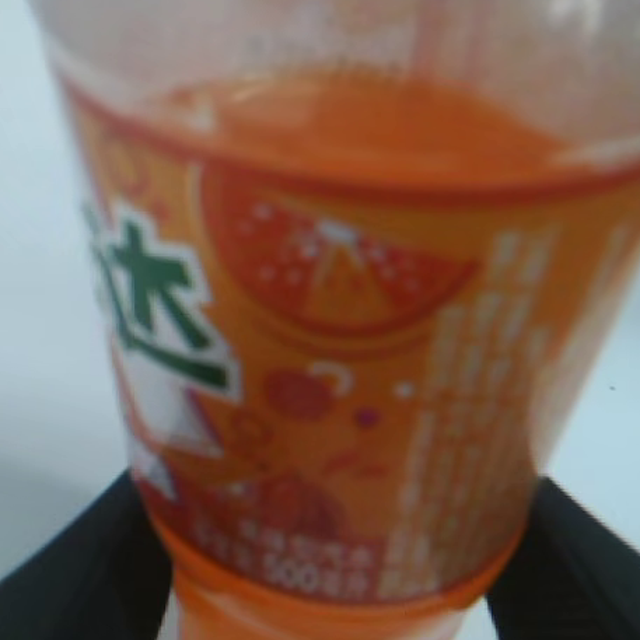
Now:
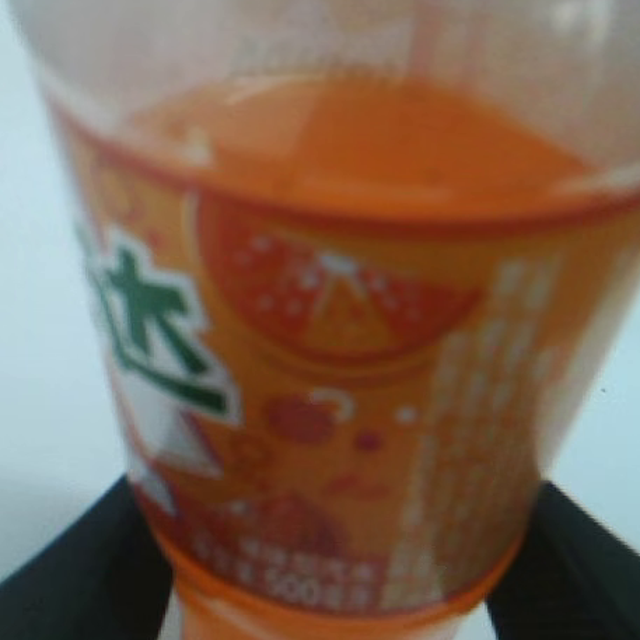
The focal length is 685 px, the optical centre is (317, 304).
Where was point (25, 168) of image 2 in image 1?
[33, 162]
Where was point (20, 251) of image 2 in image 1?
[26, 244]
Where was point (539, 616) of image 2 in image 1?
on the gripper
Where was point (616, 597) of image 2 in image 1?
on the gripper
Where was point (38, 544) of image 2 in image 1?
[40, 534]
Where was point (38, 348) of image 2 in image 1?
[43, 340]
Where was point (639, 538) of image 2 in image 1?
out of view
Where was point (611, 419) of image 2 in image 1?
[614, 420]
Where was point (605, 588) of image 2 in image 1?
on the gripper
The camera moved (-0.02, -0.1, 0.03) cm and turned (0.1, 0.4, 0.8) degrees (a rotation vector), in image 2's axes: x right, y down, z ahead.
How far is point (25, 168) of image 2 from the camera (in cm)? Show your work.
In image 1: (33, 162)
Lens distortion: small
Without the rotation = (33, 162) rotated by (-0.1, -0.4, -0.8) degrees = (26, 167)
Disparity in x = 26 - 25 = 1 px, too small to triangulate
Depth ≈ 32.3 cm
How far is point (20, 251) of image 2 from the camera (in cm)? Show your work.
In image 1: (26, 244)
Lens distortion: small
Without the rotation = (26, 244) rotated by (-0.1, -0.4, -0.8) degrees = (20, 249)
Disparity in y = 249 - 251 = -2 px, too small to triangulate
Depth ≈ 28.3 cm
